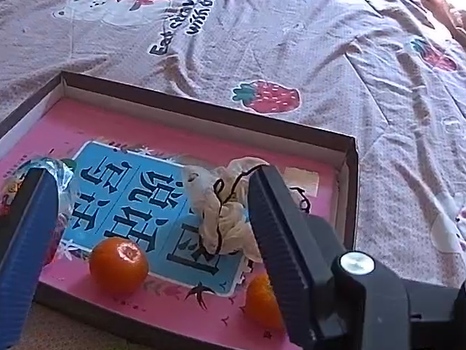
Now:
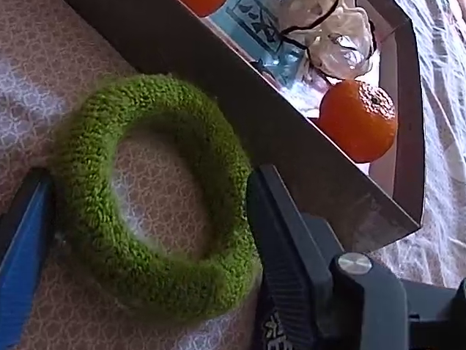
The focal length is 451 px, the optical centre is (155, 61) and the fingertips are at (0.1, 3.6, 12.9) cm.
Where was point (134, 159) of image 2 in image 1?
out of view
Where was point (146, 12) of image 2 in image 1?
[94, 313]
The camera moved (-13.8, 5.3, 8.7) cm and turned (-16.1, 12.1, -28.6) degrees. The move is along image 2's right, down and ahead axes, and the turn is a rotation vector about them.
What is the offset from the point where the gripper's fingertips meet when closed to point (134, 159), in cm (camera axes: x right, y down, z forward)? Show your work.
Match in image 1: out of view, so can't triangulate
Depth: about 14.3 cm
Right of the camera = (x - centre x) * depth / focal length = (134 - 155) * 14.3 / 451 = -0.7 cm
Down from the camera = (y - centre y) * depth / focal length = (159 - 61) * 14.3 / 451 = 3.1 cm
Offset = (right, down, depth) - fingertips = (-0.7, 3.1, 14.3) - (0.1, 3.6, 12.9) = (-0.8, -0.5, 1.4) cm
Between the fingers? maybe
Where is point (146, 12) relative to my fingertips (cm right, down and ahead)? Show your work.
Match in image 1: (94, 313)
Lens distortion: too large to triangulate
Depth: about 16.2 cm
Right of the camera = (x - centre x) * depth / focal length = (146 - 155) * 16.2 / 451 = -0.3 cm
Down from the camera = (y - centre y) * depth / focal length = (12 - 61) * 16.2 / 451 = -1.8 cm
Offset = (right, down, depth) - fingertips = (-0.3, -1.8, 16.2) - (0.1, 3.6, 12.9) = (-0.4, -5.4, 3.3) cm
Between the fingers? no
